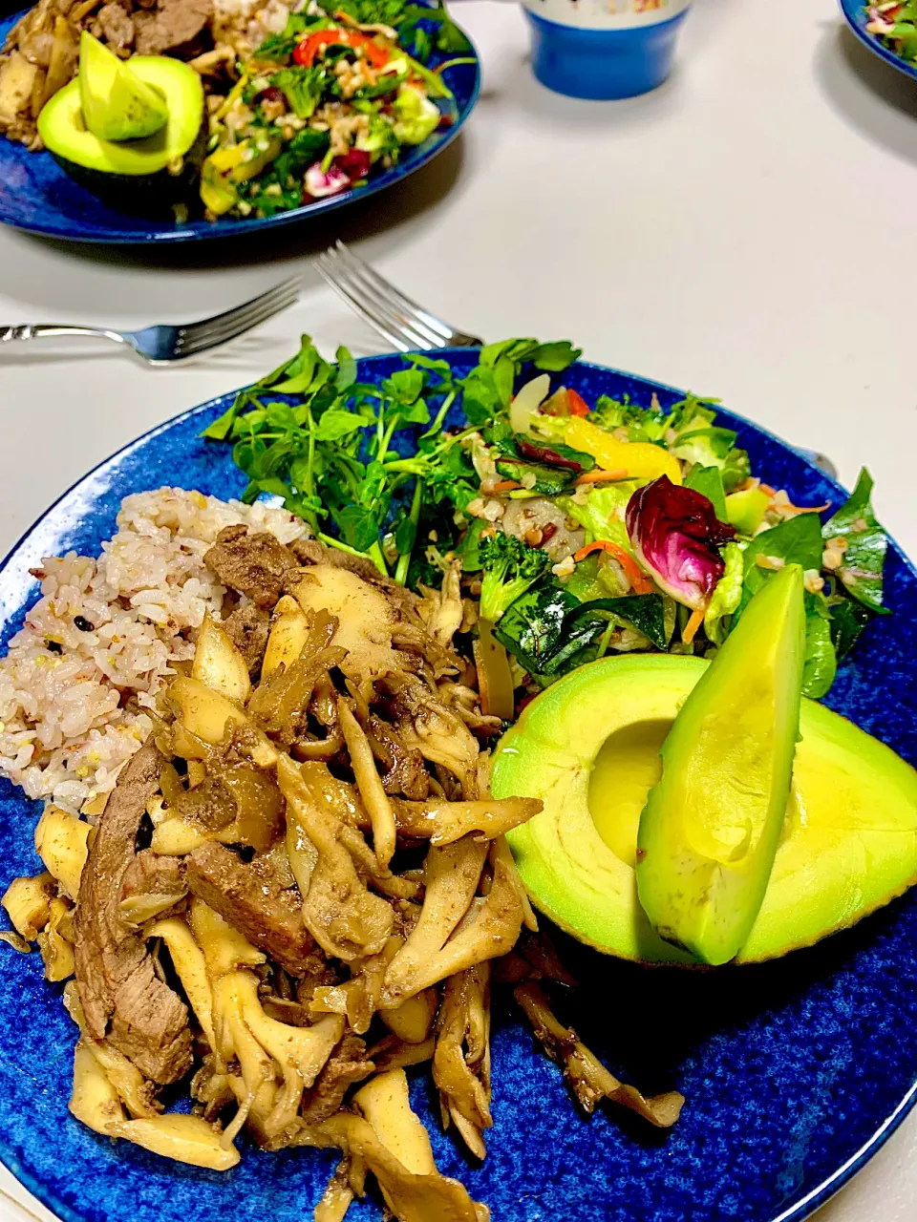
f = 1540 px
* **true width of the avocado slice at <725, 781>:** 3.0 cm
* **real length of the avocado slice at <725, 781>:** 9.2 cm
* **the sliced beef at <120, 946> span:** 7.6 cm
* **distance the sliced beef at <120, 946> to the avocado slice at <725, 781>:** 14.9 cm
